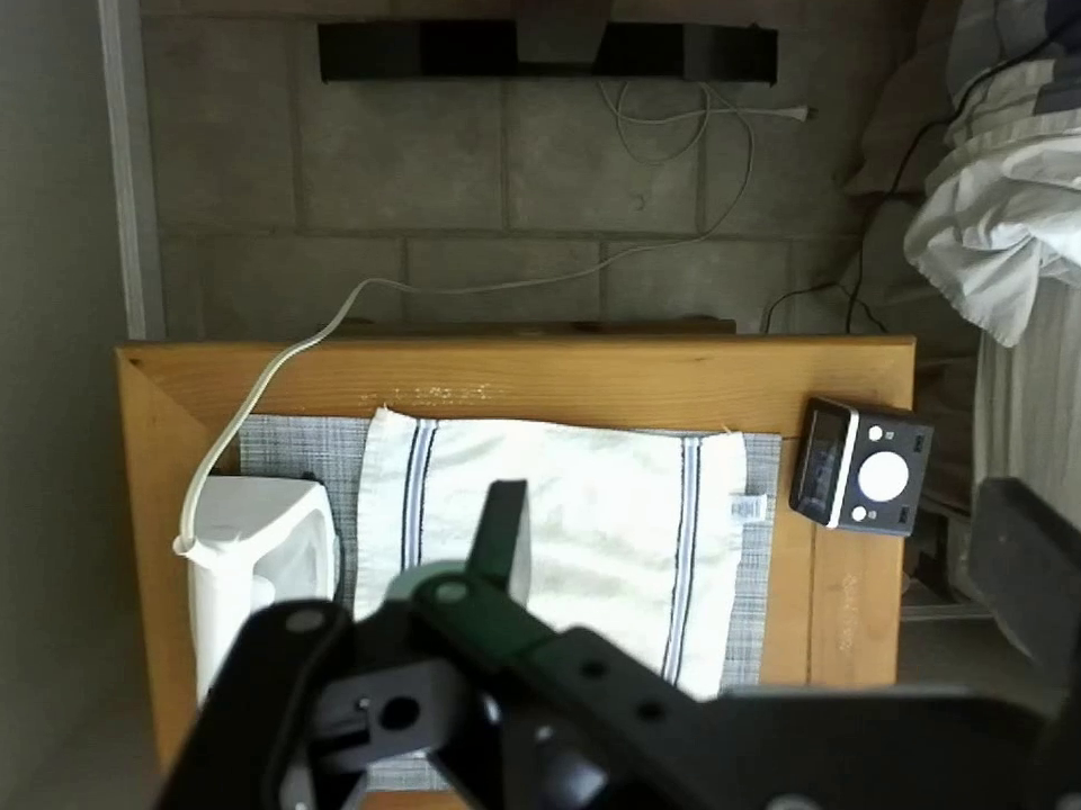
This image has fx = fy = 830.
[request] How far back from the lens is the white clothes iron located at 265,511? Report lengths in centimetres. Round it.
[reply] I'd estimate 60 cm.
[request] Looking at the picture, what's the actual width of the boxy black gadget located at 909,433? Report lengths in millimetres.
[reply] That'd be about 100 mm.
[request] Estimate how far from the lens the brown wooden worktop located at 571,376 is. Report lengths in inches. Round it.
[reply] Approximately 27 in.
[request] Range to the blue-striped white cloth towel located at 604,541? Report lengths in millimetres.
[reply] Maybe 695 mm.
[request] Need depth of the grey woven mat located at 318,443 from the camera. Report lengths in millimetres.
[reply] Roughly 668 mm from the viewpoint.
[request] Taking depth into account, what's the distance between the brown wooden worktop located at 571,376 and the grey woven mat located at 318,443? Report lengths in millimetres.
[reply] Around 212 mm.
